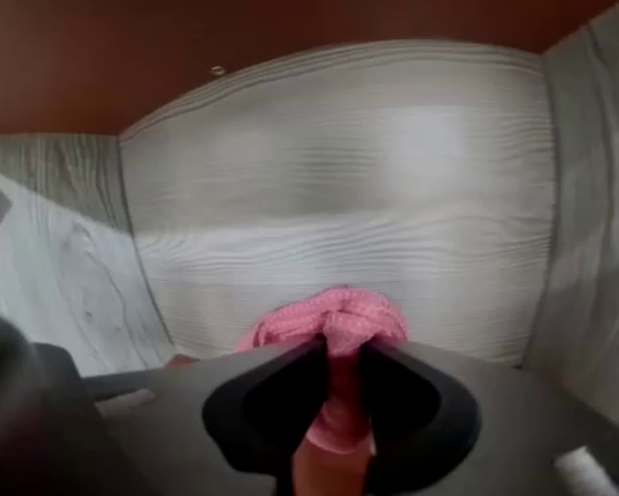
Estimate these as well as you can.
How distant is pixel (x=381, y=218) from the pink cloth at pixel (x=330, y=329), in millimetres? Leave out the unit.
62
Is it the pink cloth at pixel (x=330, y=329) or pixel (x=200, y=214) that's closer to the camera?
pink cloth at pixel (x=330, y=329)
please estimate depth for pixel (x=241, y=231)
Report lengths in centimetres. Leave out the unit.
12.1
